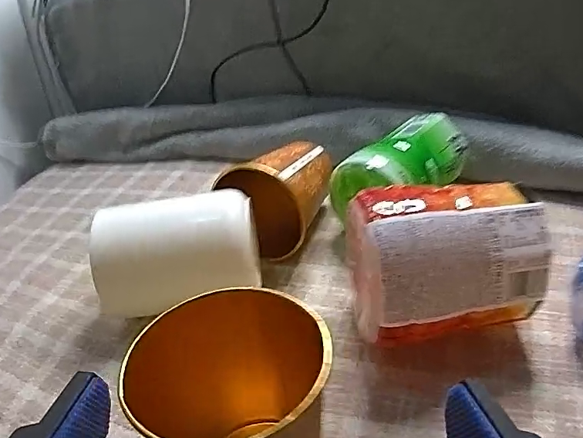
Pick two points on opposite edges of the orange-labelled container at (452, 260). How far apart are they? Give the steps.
Real size ≈ 7.0 cm
Edge pixels: (439, 185), (459, 328)
Size in pixels = √((459 − 439)² + (328 − 185)²) = 144 px
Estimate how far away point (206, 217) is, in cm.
26.6
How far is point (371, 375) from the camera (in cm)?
23.9
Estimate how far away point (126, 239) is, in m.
0.26
